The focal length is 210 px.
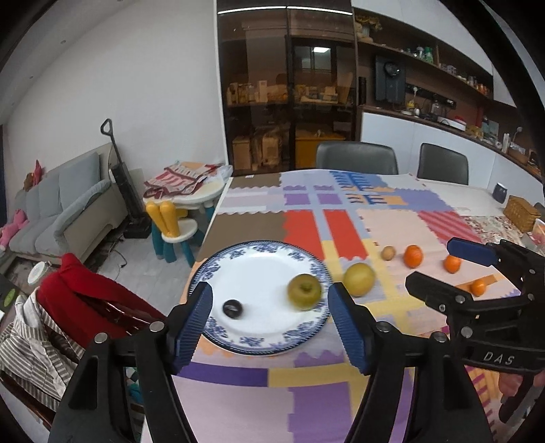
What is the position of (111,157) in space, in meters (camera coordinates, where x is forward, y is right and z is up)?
(1.375, -1.405, 0.661)

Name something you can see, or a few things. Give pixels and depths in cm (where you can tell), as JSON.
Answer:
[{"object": "chair", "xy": [126, 316], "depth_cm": 29.7}, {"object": "wicker basket", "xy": [521, 213]}, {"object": "green apple", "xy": [304, 291], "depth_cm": 25.1}, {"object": "dark plum", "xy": [232, 308], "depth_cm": 25.5}, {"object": "blue-rimmed white plate", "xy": [262, 259], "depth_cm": 35.8}, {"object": "yellow pear", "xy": [358, 279], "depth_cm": 26.7}]

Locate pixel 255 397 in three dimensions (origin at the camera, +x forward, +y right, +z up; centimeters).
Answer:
(17.9, -1.6, -18.4)

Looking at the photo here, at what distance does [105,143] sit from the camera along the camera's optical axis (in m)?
1.401

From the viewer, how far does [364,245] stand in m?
0.381

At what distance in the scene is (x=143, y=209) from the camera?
1705 millimetres

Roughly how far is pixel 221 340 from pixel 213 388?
6.4 centimetres

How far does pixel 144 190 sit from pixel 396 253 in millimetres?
2016

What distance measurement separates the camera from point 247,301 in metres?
0.290

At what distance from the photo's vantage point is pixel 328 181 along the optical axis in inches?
25.40

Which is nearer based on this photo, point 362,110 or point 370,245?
point 370,245

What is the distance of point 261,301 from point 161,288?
1.175 meters

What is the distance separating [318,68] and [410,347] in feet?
4.815

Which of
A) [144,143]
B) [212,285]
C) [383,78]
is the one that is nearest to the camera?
[212,285]

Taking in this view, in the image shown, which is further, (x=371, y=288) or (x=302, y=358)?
(x=371, y=288)

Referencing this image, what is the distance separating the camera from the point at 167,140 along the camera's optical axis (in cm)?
145.2

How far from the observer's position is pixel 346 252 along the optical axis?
36.8cm

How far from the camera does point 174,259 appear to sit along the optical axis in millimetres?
1401
